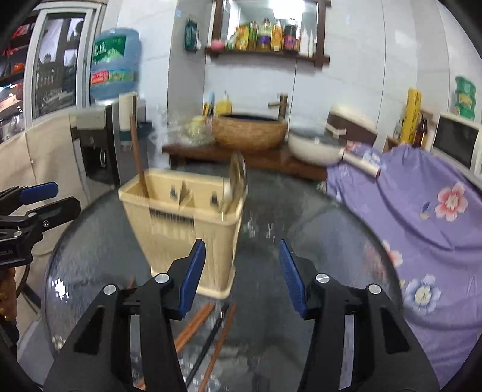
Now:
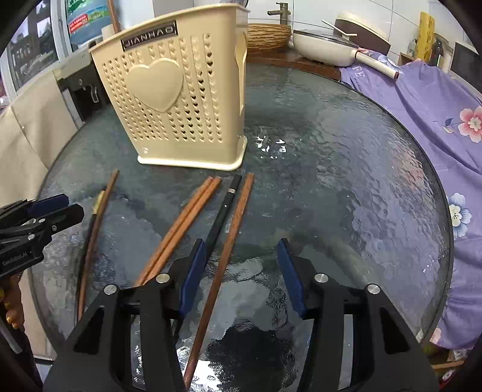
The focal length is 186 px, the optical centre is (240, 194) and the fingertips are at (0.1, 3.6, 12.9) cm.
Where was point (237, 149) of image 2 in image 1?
[229, 277]
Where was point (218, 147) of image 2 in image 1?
[213, 273]
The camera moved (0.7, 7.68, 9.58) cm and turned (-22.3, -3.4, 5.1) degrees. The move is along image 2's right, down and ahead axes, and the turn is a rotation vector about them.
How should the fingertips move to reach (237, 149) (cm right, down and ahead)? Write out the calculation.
In image 1: (229, 277)
Lens distortion: too large to triangulate
Depth by eye ~ 18.7 cm
Right of the camera = (x - centre x) * depth / focal length = (237 - 240) * 18.7 / 186 = -0.3 cm
Down from the camera = (y - centre y) * depth / focal length = (149 - 194) * 18.7 / 186 = -4.5 cm
From the fingertips = (right, down, depth) - fingertips = (-0.3, -4.5, 18.7) - (0.1, 3.6, 12.9) = (-0.4, -8.1, 5.8) cm
If I closed now, would that point be between the fingertips? no
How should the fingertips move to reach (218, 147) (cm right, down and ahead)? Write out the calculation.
In image 1: (213, 273)
Lens distortion: too large to triangulate
Depth by eye ~ 17.4 cm
Right of the camera ~ -2.2 cm
Down from the camera ~ -4.6 cm
From the fingertips = (right, down, depth) - fingertips = (-2.2, -4.6, 17.4) - (0.1, 3.6, 12.9) = (-2.3, -8.2, 4.5) cm
If I closed now, would that point be between the fingertips? no
